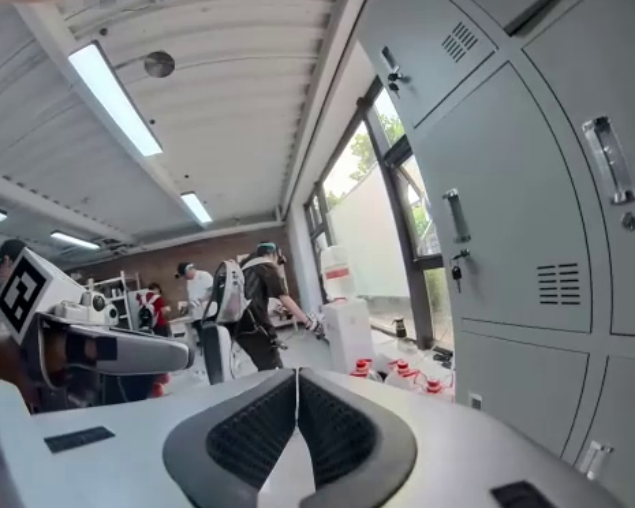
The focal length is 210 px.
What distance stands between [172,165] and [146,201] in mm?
1004

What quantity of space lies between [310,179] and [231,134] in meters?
1.381

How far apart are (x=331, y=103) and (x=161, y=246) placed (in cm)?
430.7

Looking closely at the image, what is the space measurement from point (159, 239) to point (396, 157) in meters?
4.649

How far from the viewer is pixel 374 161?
1886 mm

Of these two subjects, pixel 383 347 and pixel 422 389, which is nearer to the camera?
pixel 422 389

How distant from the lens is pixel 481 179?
321mm

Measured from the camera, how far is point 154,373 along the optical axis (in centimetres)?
12.5

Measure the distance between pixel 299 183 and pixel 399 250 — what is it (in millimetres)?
2098

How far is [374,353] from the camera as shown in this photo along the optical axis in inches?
64.29

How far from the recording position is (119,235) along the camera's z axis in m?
3.085

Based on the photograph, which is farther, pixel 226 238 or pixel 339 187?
pixel 226 238

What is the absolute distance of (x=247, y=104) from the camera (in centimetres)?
175.6

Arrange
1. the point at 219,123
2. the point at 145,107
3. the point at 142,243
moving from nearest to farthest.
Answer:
the point at 145,107 < the point at 219,123 < the point at 142,243

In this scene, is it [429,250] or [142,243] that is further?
[142,243]

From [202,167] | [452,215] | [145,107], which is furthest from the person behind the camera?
[202,167]

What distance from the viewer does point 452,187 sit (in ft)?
1.271

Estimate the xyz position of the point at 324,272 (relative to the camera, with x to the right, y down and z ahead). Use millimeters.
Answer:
(58, 156, 1731)

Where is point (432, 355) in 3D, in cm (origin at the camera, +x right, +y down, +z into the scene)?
(84.0, 71.9, 129.4)

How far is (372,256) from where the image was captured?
7.247ft

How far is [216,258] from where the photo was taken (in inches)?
165.73

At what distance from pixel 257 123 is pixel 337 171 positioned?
1174 mm

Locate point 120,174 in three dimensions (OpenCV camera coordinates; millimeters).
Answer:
(-2470, -1073, 1892)
